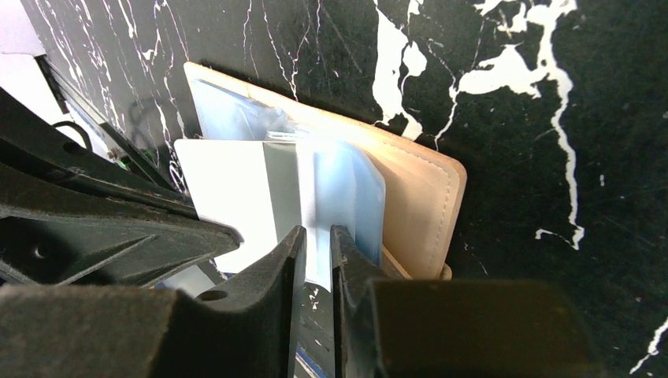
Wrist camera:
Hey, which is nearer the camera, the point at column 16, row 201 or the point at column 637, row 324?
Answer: point at column 637, row 324
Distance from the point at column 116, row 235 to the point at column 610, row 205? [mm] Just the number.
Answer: 176
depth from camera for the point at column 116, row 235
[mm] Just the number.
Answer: 150
